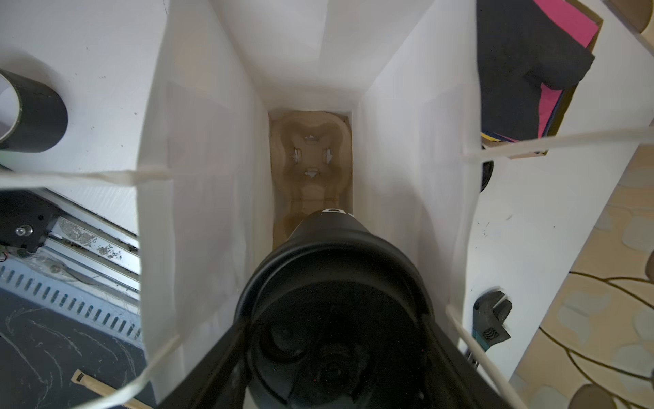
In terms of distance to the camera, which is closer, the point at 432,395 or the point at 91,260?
the point at 432,395

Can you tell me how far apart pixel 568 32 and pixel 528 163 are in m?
0.18

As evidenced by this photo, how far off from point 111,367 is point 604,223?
0.91 m

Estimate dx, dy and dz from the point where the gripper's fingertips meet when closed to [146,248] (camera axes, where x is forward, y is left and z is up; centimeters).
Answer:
(1.2, 8.7, 2.9)

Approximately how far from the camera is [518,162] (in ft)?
1.31

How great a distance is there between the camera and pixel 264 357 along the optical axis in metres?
0.07

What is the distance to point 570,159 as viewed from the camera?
0.42m

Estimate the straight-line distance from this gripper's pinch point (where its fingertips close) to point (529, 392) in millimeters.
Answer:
613

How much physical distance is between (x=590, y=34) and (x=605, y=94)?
6.05 inches

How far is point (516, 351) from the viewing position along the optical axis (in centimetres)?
42.9

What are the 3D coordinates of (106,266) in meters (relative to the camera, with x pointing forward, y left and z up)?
(0.312, 0.313, -0.087)

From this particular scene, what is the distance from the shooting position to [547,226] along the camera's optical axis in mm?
419

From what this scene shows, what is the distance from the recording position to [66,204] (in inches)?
11.85

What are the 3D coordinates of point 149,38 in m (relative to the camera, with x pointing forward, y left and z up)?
(0.302, 0.246, 0.198)

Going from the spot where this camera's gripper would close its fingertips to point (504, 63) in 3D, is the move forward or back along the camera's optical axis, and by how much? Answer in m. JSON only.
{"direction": "forward", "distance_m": 0.211}

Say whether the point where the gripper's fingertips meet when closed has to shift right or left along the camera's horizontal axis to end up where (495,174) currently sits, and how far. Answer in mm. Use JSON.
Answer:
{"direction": "right", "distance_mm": 276}

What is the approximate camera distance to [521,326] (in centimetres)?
42.6

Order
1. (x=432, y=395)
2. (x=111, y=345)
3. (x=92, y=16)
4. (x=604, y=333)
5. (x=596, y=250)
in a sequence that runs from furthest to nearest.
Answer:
(x=596, y=250)
(x=604, y=333)
(x=111, y=345)
(x=92, y=16)
(x=432, y=395)

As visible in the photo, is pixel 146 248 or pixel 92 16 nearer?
pixel 146 248

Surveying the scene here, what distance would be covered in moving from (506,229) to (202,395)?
1.592 feet

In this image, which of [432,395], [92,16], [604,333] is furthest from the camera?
[604,333]

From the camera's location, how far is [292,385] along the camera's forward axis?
7.6cm

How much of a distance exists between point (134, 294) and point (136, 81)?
272 millimetres

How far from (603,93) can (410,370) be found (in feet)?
2.04

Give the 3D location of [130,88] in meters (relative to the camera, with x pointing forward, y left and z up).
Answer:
(0.303, 0.272, 0.136)

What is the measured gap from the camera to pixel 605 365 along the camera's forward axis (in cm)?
38.8
